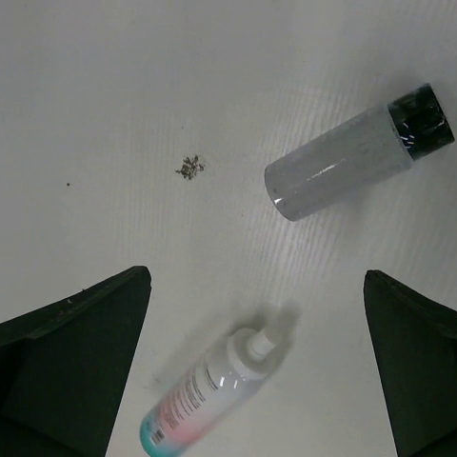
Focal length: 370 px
Q1. need width of the grey bottle at (348, 162)
I need it in centimetres. Answer in JSON.
A1. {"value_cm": 3.2}

Q2. What's the camera depth reading for the grey bottle at (348, 162) in centimetres? Answer in JSON.
A2. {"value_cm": 17.7}

Q3. what length is the grey bottle at (348, 162)
I need it in centimetres. Answer in JSON.
A3. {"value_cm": 8.9}

Q4. distance from the grey bottle at (348, 162) to the pink bottle at (210, 390) in centimetres? Answer in JSON.
A4. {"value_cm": 16.9}

